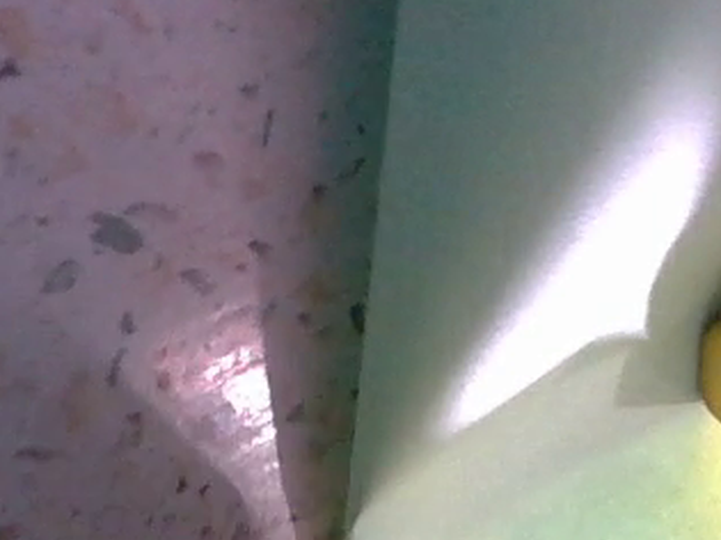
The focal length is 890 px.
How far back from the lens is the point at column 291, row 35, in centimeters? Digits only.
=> 8
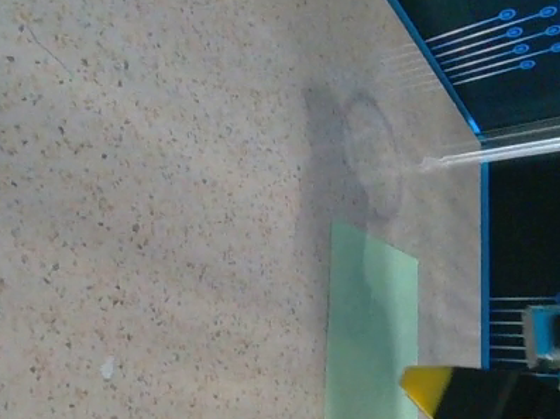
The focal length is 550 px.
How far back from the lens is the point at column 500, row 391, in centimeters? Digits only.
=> 35
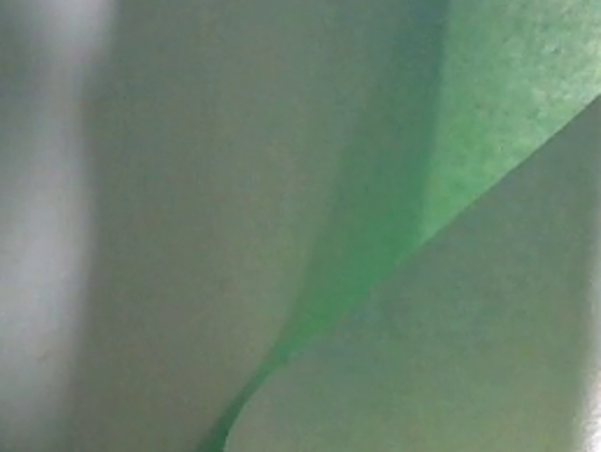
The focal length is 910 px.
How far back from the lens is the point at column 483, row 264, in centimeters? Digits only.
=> 11
